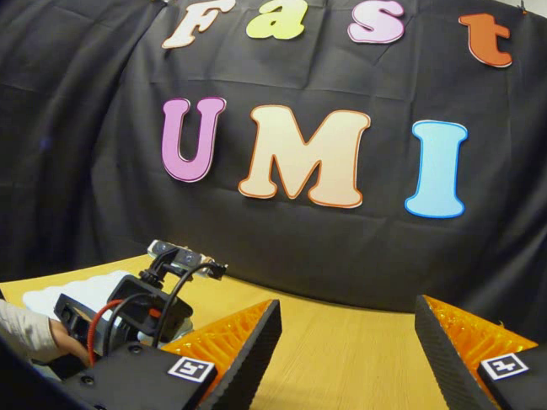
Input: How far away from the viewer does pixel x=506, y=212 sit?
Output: Close to 54 centimetres.
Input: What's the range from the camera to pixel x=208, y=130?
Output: Roughly 83 centimetres.
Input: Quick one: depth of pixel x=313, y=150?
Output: 74 centimetres.
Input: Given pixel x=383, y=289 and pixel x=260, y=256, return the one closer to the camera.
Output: Closer: pixel x=383, y=289
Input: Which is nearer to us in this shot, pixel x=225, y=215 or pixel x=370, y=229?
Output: That would be pixel x=370, y=229.
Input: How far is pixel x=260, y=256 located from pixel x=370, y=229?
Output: Approximately 35 centimetres.
